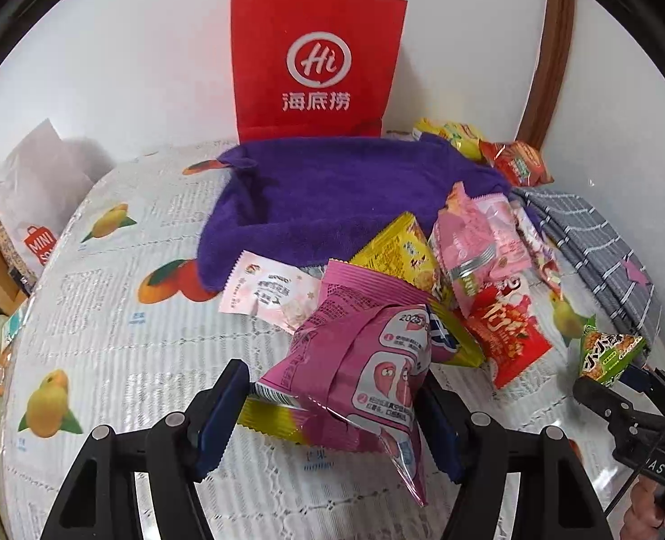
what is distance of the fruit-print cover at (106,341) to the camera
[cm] 16.0 cm.
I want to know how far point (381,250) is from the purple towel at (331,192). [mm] 140 mm
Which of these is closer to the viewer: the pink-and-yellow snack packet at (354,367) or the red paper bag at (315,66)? The pink-and-yellow snack packet is in front.
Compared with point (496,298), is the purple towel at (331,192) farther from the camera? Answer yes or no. yes
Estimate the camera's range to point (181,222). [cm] That's 26.5 cm.
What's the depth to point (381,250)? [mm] Around 197 mm.
